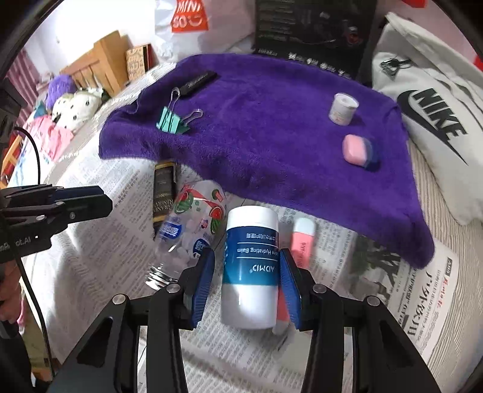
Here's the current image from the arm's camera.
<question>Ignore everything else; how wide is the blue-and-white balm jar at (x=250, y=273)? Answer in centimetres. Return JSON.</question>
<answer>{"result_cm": 3}</answer>
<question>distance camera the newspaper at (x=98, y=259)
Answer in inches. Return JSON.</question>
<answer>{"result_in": 5}</answer>
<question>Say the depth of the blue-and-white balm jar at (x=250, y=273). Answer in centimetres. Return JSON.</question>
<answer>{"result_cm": 10}</answer>
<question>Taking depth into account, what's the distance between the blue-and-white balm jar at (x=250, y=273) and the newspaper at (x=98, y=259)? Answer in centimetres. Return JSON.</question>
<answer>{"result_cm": 15}</answer>
